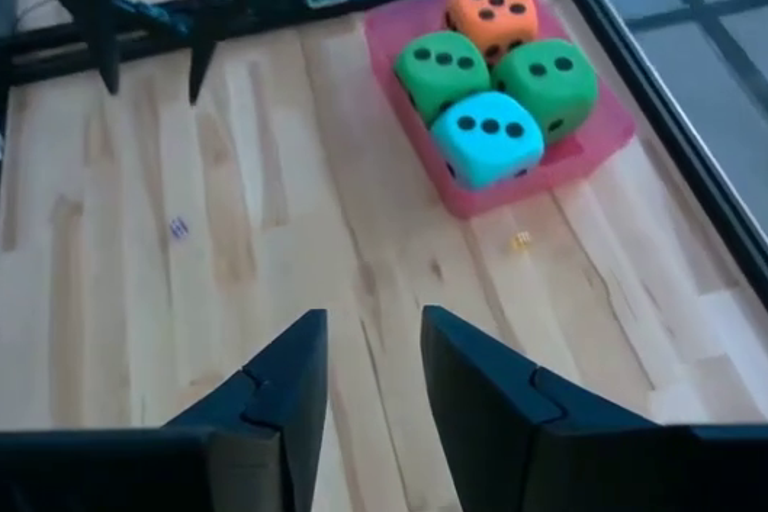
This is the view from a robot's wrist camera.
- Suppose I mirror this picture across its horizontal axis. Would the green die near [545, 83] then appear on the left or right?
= right
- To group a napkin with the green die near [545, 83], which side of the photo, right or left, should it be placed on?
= right
